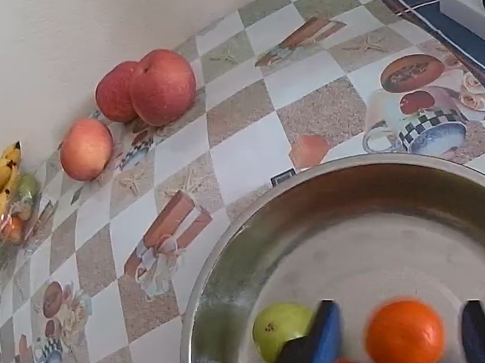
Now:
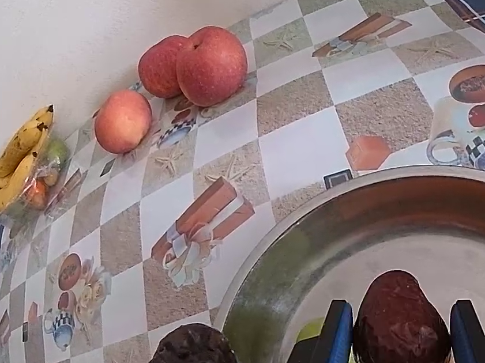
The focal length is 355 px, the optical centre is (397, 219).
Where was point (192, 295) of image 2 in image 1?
[164, 304]
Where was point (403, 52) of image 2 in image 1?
[338, 52]
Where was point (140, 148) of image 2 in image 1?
[105, 173]
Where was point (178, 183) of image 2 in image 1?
[141, 201]
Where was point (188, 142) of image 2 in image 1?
[147, 161]
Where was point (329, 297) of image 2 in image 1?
[284, 288]
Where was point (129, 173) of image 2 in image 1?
[97, 198]
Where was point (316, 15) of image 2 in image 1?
[257, 26]
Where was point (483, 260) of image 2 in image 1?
[422, 237]
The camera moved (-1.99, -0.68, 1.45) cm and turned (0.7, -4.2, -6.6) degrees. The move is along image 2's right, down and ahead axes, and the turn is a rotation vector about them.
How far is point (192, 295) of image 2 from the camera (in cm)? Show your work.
Match in image 1: (164, 304)
Lens distortion: too large to triangulate
Depth by eye ≈ 21.3 cm
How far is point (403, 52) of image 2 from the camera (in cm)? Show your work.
Match in image 1: (338, 52)
Lens distortion: too large to triangulate
Depth by eye ≈ 27.8 cm
